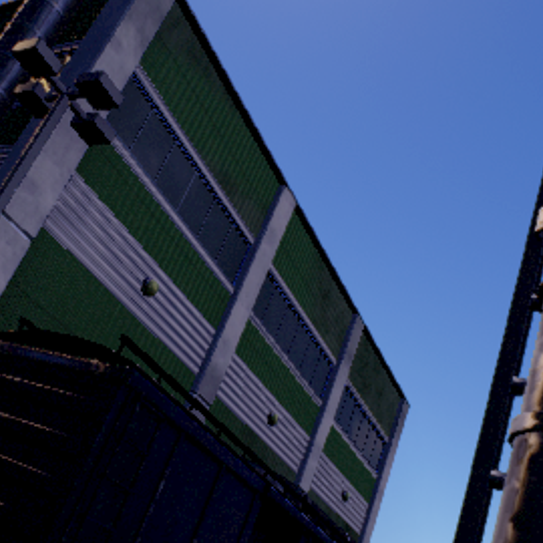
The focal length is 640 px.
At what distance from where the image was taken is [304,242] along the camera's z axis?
2291 centimetres

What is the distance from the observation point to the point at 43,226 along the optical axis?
12.8 metres

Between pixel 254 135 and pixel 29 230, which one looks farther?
pixel 254 135

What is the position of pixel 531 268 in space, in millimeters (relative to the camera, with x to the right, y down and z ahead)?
(1294, -9, 3536)

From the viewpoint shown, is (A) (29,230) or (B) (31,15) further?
(B) (31,15)

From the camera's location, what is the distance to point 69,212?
13447 mm

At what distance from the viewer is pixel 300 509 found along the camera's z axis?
1233 centimetres

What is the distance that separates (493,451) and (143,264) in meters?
13.3

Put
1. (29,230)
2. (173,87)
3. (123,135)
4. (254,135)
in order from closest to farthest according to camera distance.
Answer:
1. (29,230)
2. (123,135)
3. (173,87)
4. (254,135)

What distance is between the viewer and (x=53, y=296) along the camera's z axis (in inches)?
519

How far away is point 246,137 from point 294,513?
1123cm

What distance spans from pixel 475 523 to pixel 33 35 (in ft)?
43.9

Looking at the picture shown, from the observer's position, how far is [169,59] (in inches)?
630

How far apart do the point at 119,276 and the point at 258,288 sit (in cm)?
601

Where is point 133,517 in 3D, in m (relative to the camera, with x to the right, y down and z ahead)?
(-1.85, 3.26, 8.21)

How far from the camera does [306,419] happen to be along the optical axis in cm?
2411

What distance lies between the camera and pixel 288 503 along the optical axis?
11.6 meters

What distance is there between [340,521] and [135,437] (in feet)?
71.5

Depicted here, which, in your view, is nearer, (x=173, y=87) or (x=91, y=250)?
(x=91, y=250)

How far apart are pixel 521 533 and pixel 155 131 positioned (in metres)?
14.8

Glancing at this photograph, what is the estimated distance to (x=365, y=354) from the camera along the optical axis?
2848 cm

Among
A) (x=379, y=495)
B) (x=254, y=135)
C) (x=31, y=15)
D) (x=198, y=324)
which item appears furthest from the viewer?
(x=379, y=495)

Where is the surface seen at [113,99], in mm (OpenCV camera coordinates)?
(-2910, -3113, 11495)
